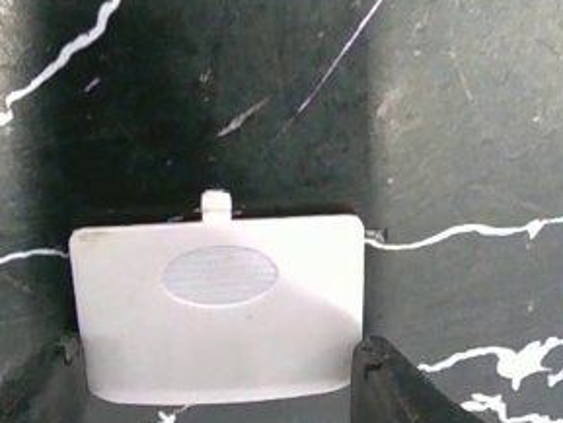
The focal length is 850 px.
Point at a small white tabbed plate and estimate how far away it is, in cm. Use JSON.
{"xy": [217, 297], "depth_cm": 14.4}
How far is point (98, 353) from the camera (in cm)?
14.7
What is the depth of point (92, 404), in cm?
15.9
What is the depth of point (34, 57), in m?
0.13
